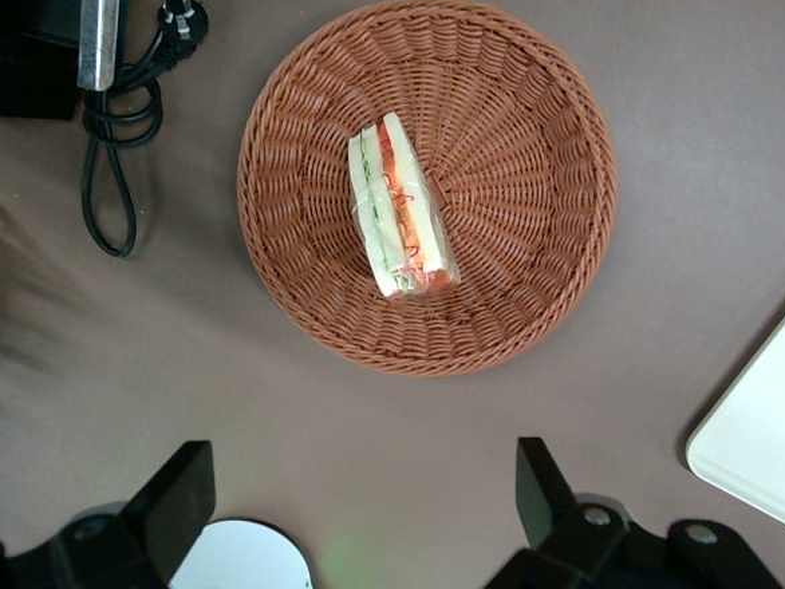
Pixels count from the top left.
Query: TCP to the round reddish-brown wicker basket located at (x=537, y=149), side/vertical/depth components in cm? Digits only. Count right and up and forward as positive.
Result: +10.1, +11.0, +28.5
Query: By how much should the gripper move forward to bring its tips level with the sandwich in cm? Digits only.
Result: 21.2
